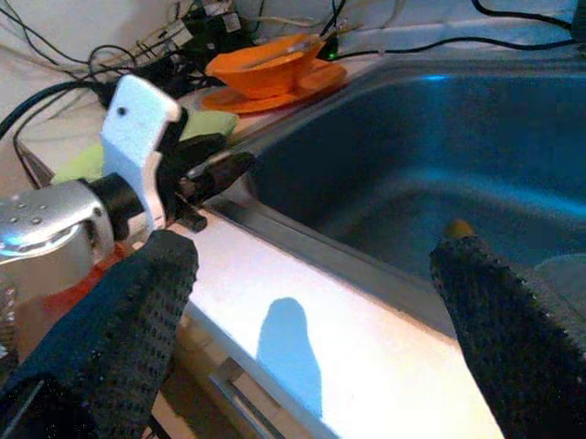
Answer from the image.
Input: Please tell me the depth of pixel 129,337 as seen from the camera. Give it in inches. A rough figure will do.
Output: 3 inches
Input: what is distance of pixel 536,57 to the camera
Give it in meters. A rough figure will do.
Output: 0.44 meters
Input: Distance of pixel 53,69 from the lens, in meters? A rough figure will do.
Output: 0.78 meters
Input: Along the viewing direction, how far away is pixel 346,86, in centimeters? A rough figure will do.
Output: 51 centimeters
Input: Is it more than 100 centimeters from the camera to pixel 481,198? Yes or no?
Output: no
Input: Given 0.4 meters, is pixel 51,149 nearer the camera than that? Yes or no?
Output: no
